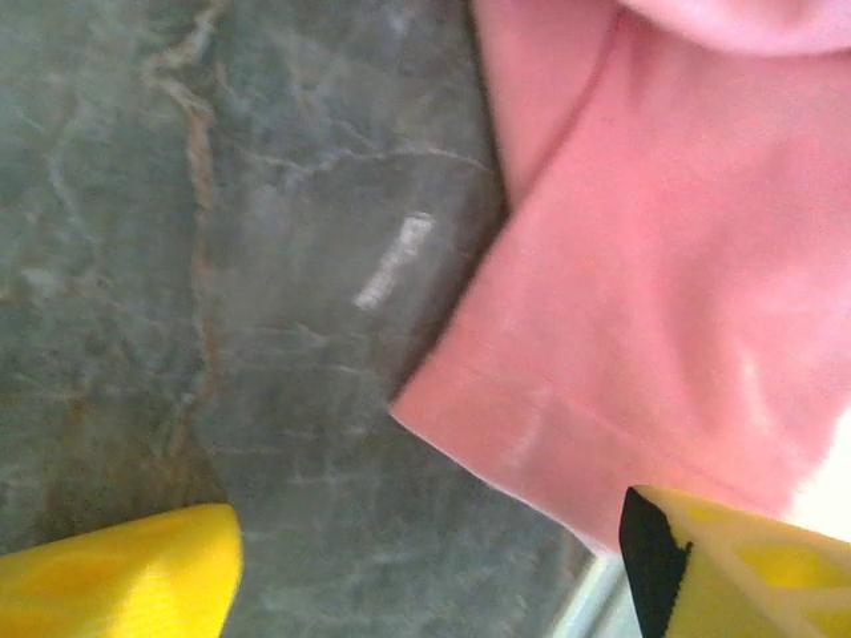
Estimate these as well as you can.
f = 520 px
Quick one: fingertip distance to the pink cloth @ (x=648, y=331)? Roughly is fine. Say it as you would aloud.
Seven centimetres.

